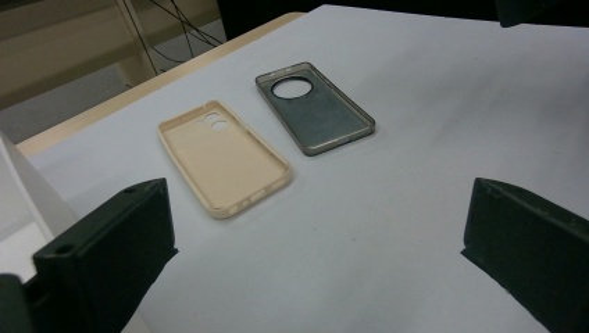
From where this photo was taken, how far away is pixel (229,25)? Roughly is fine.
1512 mm
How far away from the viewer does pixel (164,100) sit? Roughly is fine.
404 mm
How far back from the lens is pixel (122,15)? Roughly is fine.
1459 mm
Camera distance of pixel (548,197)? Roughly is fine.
221 mm
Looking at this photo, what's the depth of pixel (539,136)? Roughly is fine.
271 mm
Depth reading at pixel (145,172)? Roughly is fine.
295 mm
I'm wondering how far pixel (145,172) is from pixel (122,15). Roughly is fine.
1544 mm
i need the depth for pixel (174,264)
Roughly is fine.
215 mm
